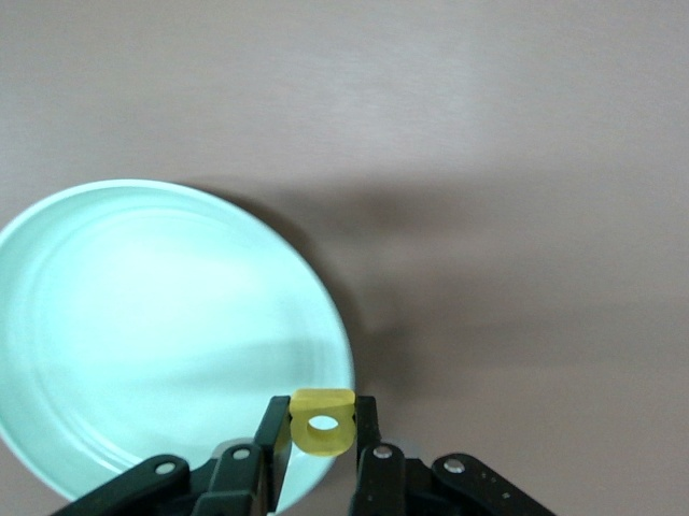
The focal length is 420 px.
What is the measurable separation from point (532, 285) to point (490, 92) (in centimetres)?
9.5

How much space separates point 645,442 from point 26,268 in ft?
1.111

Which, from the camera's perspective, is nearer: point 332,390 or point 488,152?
point 332,390

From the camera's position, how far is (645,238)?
0.651 feet

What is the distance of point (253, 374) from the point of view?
224 mm

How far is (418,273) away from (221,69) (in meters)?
0.136

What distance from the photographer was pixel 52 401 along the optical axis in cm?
23.2

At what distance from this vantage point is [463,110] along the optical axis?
19.1cm

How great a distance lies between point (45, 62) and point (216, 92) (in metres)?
0.085

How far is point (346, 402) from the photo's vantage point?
15.1 cm

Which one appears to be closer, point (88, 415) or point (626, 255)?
point (626, 255)

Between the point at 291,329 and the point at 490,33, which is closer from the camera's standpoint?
the point at 490,33

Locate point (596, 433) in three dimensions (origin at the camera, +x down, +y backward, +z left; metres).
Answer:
(0.093, -0.225, -0.136)

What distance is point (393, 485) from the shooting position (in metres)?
0.098

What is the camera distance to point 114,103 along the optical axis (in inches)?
7.93

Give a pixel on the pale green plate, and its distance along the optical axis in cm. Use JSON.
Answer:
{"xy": [141, 324], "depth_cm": 22.3}

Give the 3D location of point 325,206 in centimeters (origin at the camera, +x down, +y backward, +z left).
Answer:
(-2.8, -20.6, 1.1)

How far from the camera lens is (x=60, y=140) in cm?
20.8
